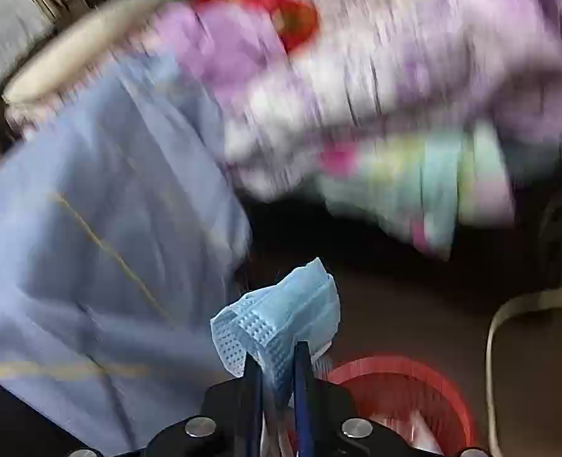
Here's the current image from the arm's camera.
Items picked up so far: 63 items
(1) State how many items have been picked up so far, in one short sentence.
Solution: So far, 63 items have been picked up.
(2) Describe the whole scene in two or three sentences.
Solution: A dark gripper holds a crumpled light blue face mask above a round red container on a dark floor. Behind it, blue-grey cloth with yellow lines hangs on the left, and a pile of purple, white and multicolored fabrics lies across the top. The background is blurred, and a pale cord-like loop curves along the right side.
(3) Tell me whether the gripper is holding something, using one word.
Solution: Yes
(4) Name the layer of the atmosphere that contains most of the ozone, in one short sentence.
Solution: Most of the ozone is in the stratosphere.
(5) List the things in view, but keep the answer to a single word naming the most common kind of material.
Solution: Fabric
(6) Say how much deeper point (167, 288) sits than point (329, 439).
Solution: roughly 31.6 cm
